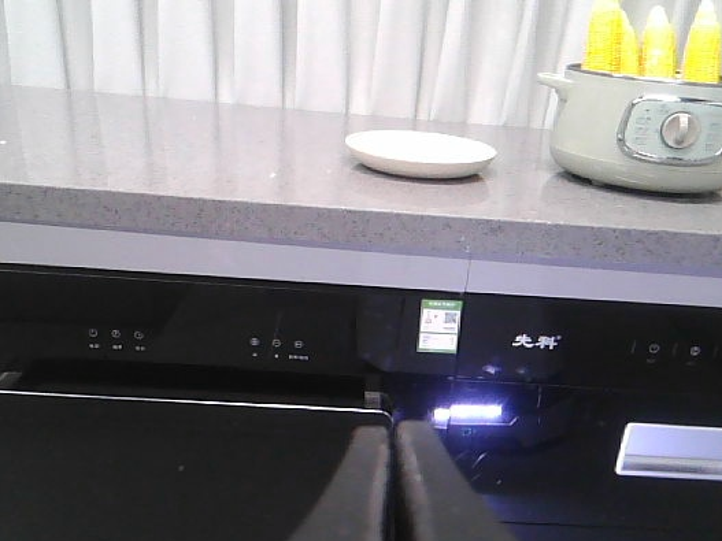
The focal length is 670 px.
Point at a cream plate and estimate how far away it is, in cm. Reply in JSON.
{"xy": [430, 163], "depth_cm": 80.1}
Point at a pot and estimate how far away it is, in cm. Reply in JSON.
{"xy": [641, 133], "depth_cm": 78.4}
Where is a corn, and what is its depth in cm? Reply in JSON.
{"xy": [702, 60], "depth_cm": 88.5}
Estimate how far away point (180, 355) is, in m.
0.77
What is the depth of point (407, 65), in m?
1.25
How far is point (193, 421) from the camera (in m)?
0.79
